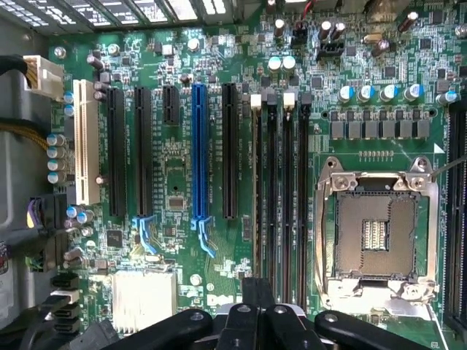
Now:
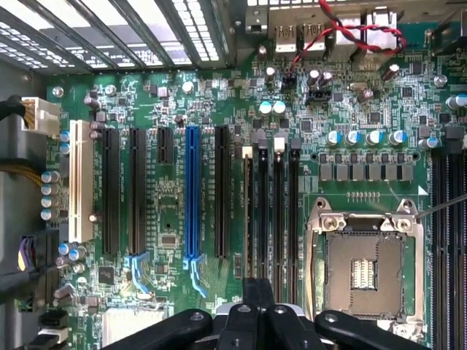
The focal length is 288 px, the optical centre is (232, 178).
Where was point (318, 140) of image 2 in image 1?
[329, 97]
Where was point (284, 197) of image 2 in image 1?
[294, 157]
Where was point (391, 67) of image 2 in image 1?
[409, 15]
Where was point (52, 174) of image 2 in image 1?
[58, 137]
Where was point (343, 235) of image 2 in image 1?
[354, 195]
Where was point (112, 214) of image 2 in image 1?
[118, 176]
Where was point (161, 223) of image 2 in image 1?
[168, 186]
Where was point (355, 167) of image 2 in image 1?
[368, 125]
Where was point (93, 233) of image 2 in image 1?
[101, 197]
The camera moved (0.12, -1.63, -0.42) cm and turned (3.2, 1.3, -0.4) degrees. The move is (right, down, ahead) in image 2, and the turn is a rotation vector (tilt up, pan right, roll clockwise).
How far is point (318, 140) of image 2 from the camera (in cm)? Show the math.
Same point in image 1: (329, 97)
Lens distortion: small
With the camera's turn undone = (329, 97) rotated by (-3.2, -1.3, 0.4) degrees = (321, 115)
Disparity in y = 115 - 140 = -25 px
Pixels from centre = 115 - 178 = -63 px
Depth = (focal length * move down - pixels from centre * move ahead) / disparity = (288 * (-1.63) - (-63) * (-0.42)) / (-25) = (-469.44 - 26.46) / (-25) = -495.9 / (-25) = 19.8 cm
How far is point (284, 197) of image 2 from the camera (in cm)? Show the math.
Same point in image 1: (294, 157)
Lens distortion: small
With the camera's turn undone = (294, 157) rotated by (-3.2, -1.3, 0.4) degrees = (287, 174)
Disparity in y = 174 - 197 = -23 px
Pixels from centre = 174 - 178 = -4 px
Depth = (focal length * move down - pixels from centre * move ahead) / disparity = (288 * (-1.63) - (-4) * (-0.42)) / (-23) = (-469.44 - 1.68) / (-23) = -471.12 / (-23) = 20.5 cm
